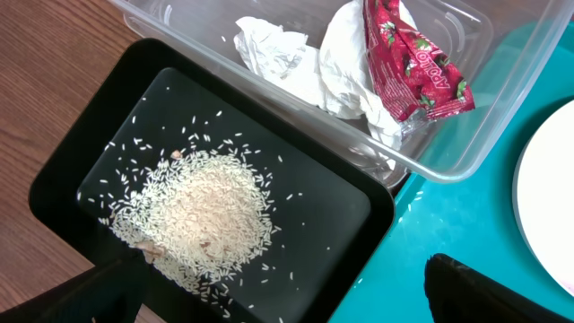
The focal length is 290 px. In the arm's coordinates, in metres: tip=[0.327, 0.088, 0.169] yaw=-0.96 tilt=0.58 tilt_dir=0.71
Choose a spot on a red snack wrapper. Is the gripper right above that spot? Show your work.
Red snack wrapper: pixel (419, 81)
Going straight down, the gripper lands at: (299, 222)
Error right in the picture ≈ 0.088 m
Error up in the picture ≈ 0.106 m
Picture right, in the arm's axes = (cos(yaw), sin(yaw)) = (cos(-0.96), sin(-0.96)) = (0.574, -0.819)
Picture up, in the arm's axes = (-sin(yaw), cos(yaw)) = (0.819, 0.574)
Move = error right × picture right + error up × picture up = 0.088 × (0.574, -0.819) + 0.106 × (0.819, 0.574) = (0.137, -0.011) m
New position = tip + move = (0.327, 0.088) + (0.137, -0.011) = (0.464, 0.077) m
Length of the move = √(0.137² + (-0.011)²) = 0.137 m
Lined up (within 0.02 m)? 0.137 ≥ 0.02, so no
